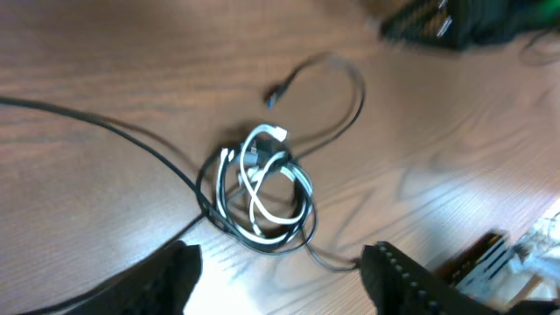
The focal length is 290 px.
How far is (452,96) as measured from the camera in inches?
19.68

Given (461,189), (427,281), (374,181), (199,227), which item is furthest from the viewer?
(461,189)

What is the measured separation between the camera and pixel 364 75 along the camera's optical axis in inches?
16.02

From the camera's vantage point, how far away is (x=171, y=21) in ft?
0.948

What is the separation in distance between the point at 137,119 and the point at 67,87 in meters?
0.061

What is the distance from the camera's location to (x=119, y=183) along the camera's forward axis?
0.267 m

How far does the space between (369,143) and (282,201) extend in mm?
160

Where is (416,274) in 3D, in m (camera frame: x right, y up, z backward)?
(0.034, -0.030, -0.072)

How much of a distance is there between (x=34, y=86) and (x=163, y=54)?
11.0 centimetres

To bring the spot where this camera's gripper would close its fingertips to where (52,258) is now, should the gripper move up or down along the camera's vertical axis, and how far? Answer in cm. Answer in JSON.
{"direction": "down", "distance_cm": 5.4}

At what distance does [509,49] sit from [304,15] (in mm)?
504

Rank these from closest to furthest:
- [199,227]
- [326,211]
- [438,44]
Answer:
[438,44], [199,227], [326,211]

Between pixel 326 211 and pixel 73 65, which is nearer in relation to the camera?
pixel 73 65

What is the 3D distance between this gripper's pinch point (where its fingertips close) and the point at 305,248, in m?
0.279

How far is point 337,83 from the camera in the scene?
0.385 m

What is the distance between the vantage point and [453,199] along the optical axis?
50.0cm

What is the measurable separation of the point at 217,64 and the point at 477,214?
536 mm

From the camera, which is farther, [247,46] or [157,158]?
[247,46]

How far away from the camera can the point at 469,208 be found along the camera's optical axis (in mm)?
522

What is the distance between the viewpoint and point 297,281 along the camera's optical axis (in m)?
0.355

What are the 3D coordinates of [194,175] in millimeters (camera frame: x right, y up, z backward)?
(-92, -18, -299)

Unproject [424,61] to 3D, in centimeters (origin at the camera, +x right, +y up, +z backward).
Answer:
(23.6, 15.9, -46.7)

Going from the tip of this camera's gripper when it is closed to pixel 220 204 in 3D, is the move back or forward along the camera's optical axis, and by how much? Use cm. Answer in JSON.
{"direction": "forward", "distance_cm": 20.5}

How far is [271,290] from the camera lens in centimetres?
33.9

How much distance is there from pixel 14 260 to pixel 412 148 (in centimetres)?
49.1

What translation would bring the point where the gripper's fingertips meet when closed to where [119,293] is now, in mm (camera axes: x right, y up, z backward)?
(-35, 4, 34)

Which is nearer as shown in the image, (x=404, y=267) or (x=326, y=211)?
(x=404, y=267)
